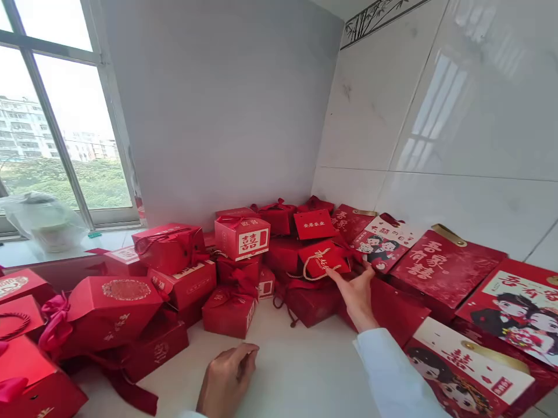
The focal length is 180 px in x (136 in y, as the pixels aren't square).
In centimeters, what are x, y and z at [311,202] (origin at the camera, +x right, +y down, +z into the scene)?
(11.3, -2.9, 66.0)

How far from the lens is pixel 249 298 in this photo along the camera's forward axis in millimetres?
383

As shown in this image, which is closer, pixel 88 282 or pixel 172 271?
pixel 88 282

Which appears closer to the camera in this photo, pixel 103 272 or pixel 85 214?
pixel 103 272

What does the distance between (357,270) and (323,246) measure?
0.364 feet

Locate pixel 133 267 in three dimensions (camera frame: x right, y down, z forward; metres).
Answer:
(-0.287, 0.153, 0.346)

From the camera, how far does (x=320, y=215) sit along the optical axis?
0.483 meters

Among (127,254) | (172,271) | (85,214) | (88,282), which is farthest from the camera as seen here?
(85,214)

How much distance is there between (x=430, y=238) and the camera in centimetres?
40.0

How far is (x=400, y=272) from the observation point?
407 mm

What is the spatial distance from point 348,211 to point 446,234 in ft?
0.713

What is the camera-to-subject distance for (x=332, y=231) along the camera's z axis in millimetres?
473

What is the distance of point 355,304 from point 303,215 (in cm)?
26.9

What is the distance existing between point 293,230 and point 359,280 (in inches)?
8.49

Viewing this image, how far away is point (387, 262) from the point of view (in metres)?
0.420

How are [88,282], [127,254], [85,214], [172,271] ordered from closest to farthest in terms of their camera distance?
[88,282] < [172,271] < [127,254] < [85,214]

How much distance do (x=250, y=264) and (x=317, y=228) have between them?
20.4 centimetres

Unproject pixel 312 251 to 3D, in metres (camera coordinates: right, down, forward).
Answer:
(0.077, 0.133, 0.436)

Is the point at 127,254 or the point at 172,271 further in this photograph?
the point at 127,254

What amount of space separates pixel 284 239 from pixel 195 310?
29.8cm

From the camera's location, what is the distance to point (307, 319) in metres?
0.412

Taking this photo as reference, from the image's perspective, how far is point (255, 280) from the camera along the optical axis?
404 mm

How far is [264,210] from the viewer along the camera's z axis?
53.3 centimetres
